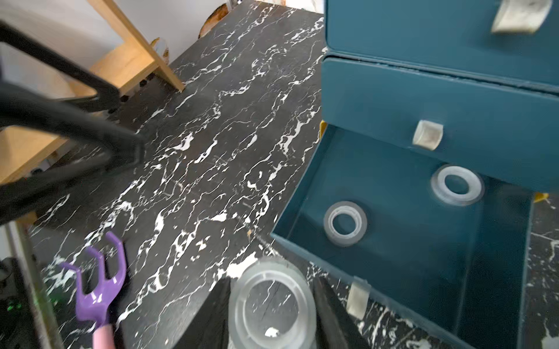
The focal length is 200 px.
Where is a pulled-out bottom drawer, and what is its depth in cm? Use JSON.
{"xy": [439, 257], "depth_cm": 20.4}
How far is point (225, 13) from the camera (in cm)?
62.0
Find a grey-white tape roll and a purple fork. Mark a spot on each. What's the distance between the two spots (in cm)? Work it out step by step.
Grey-white tape roll: at (344, 207), depth ≈ 24.0 cm
Purple fork: at (92, 303), depth ≈ 25.4 cm
Offset across the image ≈ 34.4 cm
Depth offset = 25.4 - 24.0 = 1.4 cm
Distance = √(offset across the image² + depth offset²) = √(34.4² + 1.4²) = 34.4 cm
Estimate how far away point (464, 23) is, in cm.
10.3
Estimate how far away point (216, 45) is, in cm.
48.8
